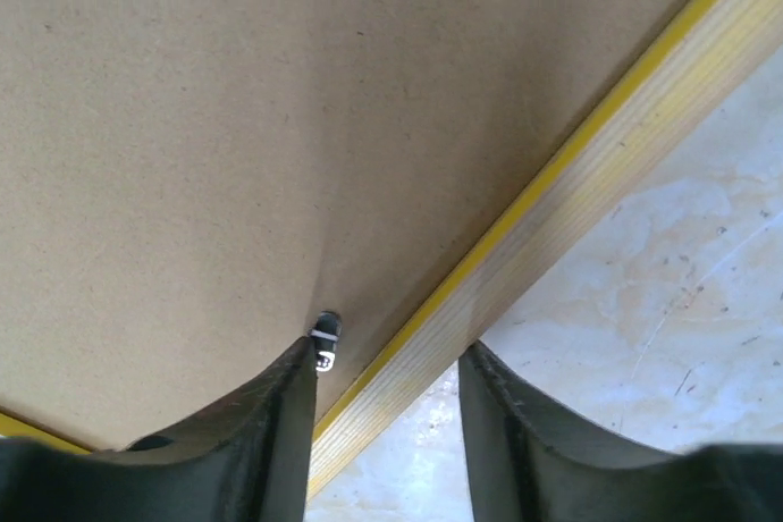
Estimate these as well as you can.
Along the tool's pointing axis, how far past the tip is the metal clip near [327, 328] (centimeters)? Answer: 0.8 centimeters
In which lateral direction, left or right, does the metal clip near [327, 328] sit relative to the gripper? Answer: Left
